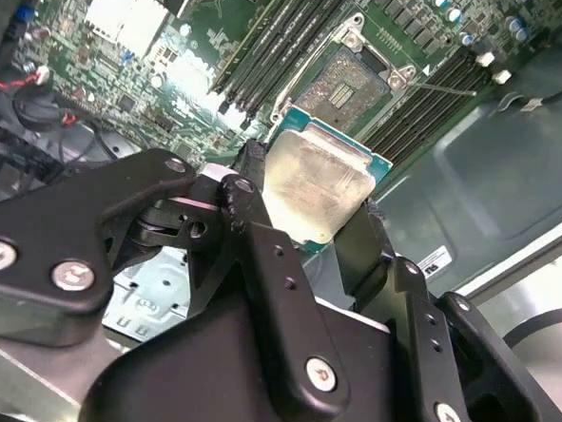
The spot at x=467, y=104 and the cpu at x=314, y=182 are 220 mm apart.
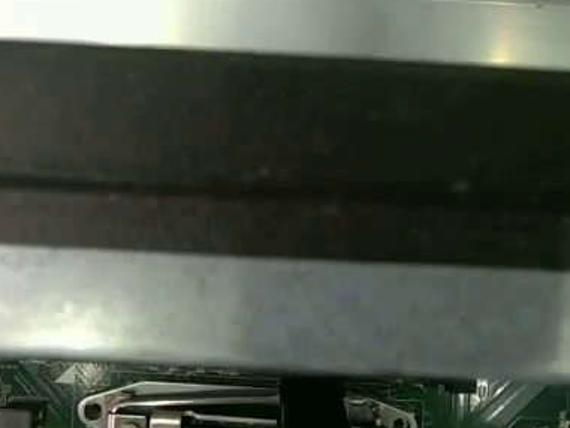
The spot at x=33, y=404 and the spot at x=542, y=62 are 209 mm apart.
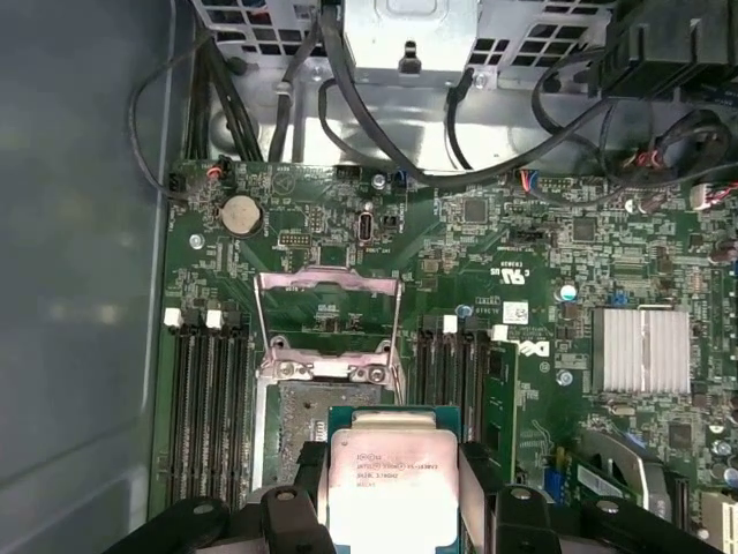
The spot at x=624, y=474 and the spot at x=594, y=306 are 90 mm apart.
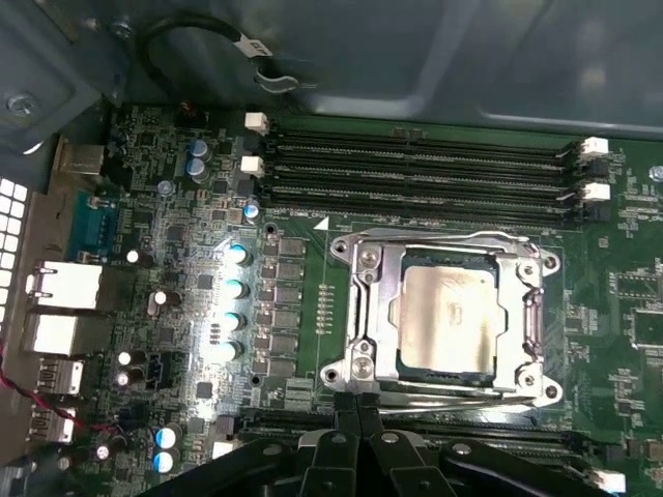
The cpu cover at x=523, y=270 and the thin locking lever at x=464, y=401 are 61 mm apart.
